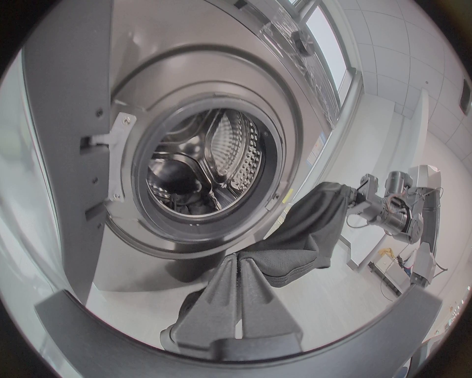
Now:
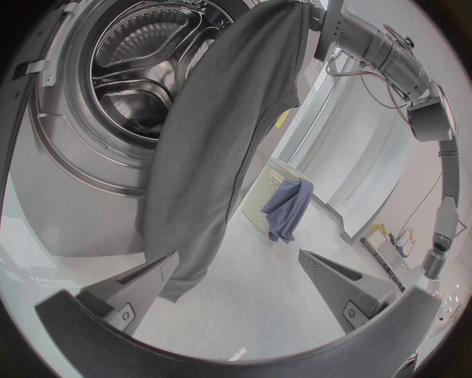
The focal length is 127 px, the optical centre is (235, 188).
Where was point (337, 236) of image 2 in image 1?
[344, 264]
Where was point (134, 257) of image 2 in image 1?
[170, 292]
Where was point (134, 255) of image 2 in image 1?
[170, 290]
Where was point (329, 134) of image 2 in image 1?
[335, 163]
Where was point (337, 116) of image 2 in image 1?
[343, 145]
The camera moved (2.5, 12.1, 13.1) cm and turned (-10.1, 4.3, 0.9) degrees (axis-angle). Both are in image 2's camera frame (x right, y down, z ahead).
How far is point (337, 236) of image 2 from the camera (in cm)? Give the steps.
Same point in image 1: (344, 264)
Lens distortion: too large to triangulate
Depth by eye ≈ 122.0 cm
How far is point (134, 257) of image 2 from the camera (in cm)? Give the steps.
Same point in image 1: (170, 292)
Lens distortion: too large to triangulate
Depth by eye ≈ 26.3 cm
